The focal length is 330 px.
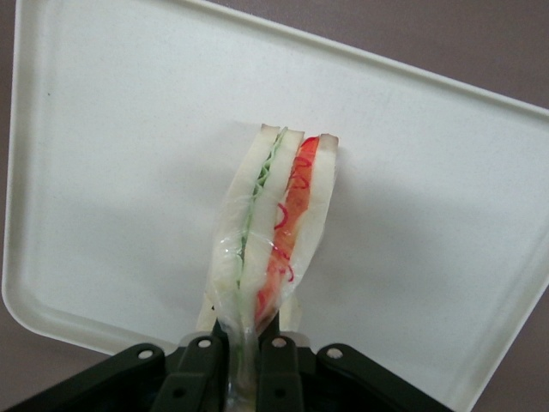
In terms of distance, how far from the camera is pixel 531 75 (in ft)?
0.661

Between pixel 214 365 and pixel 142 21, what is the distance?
20.5 cm

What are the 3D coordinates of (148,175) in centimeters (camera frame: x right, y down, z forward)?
(-9.0, -2.5, 23.4)

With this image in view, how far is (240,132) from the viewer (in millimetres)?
221

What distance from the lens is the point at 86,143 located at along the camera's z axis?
23.1 centimetres

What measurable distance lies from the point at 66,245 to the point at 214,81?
16.9cm

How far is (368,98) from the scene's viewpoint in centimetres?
21.0

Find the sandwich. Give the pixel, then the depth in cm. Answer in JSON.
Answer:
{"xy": [268, 232], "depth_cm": 16.3}

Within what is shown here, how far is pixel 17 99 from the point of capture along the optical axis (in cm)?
22.0

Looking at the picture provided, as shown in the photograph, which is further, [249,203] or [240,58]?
[240,58]

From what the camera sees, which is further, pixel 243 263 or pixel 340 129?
pixel 340 129

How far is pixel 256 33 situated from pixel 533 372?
1.059 feet

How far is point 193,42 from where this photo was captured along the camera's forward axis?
0.681 ft

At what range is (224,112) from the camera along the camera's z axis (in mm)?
219

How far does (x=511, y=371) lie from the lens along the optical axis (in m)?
0.260

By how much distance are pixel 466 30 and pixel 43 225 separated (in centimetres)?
31.7

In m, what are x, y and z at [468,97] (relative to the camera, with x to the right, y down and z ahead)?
(0.119, -0.070, 0.206)

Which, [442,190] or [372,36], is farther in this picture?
[442,190]
